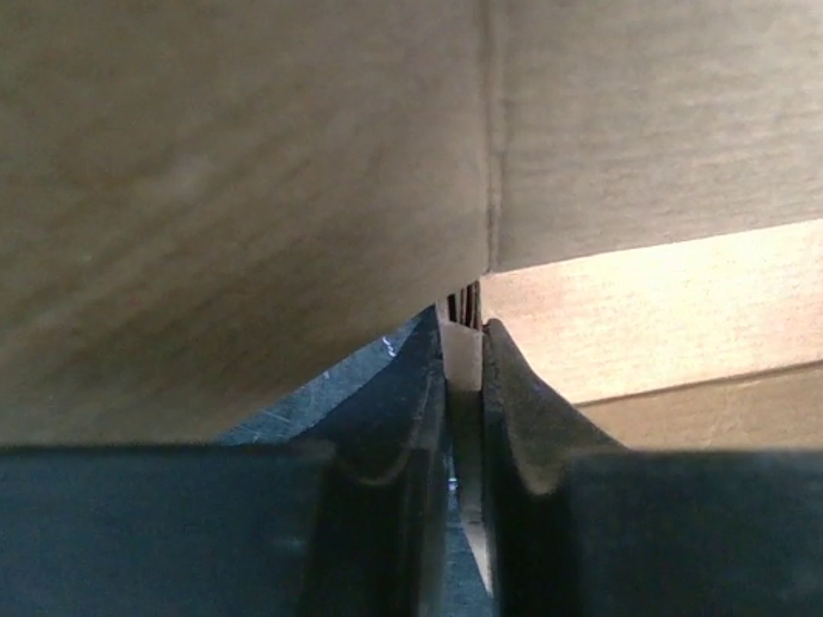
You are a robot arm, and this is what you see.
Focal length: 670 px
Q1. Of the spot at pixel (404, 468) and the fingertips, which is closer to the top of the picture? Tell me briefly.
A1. The fingertips are nearer the top of the picture than the spot at pixel (404, 468).

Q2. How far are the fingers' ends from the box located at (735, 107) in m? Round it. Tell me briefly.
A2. The box located at (735, 107) is 0.09 meters away.

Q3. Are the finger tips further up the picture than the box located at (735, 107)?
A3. No.

